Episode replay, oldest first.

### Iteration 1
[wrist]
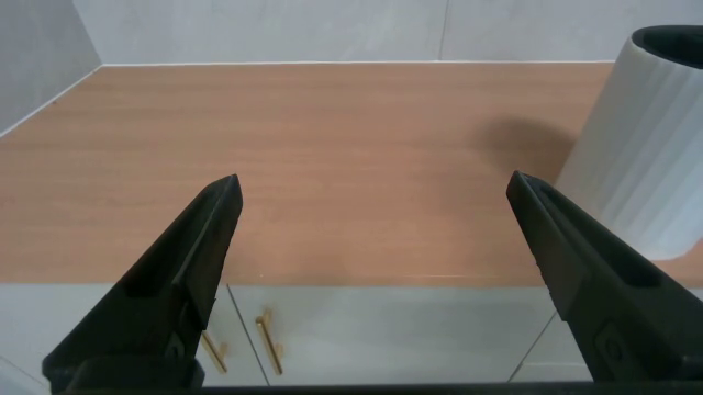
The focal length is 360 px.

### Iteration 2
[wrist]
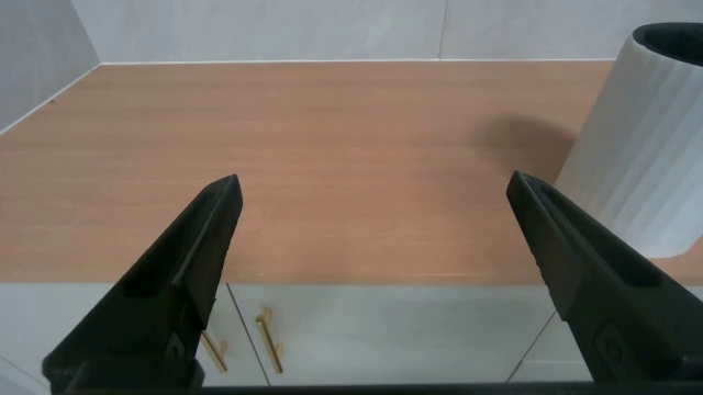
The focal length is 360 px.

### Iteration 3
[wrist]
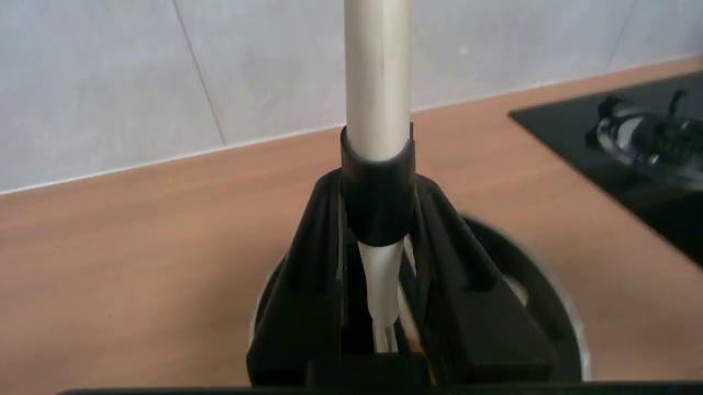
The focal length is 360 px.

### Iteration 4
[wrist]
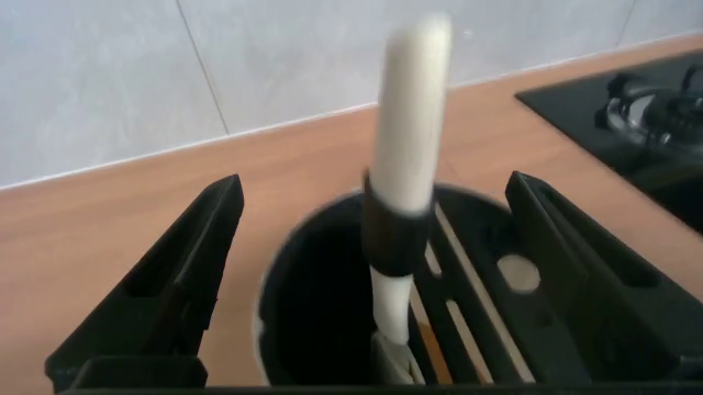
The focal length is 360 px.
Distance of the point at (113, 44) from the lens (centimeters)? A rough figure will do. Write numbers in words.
fifty centimetres
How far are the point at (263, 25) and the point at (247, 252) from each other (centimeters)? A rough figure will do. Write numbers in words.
thirty-five centimetres
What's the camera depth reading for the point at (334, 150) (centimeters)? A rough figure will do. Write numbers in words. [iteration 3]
sixty centimetres
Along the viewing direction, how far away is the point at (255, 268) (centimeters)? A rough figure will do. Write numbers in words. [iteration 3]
forty-two centimetres
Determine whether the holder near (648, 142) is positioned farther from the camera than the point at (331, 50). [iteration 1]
no
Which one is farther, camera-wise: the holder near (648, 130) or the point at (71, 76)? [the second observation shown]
the point at (71, 76)
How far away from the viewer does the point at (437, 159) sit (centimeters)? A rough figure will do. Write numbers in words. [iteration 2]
fifty-two centimetres
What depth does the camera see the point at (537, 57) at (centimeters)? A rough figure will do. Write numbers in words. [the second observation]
eighty-one centimetres
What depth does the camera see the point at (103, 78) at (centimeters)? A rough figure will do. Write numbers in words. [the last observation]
fifty-two centimetres
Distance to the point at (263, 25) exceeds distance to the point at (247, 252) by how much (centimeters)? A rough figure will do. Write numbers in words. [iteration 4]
twelve centimetres
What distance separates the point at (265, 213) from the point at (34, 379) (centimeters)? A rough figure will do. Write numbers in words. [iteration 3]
twenty-eight centimetres
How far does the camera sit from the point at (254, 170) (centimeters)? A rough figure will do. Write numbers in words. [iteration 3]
fifty-six centimetres
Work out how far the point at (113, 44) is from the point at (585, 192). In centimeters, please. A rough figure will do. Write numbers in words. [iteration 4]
sixty-nine centimetres
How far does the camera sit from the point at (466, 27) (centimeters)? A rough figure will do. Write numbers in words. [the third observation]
sixty-four centimetres
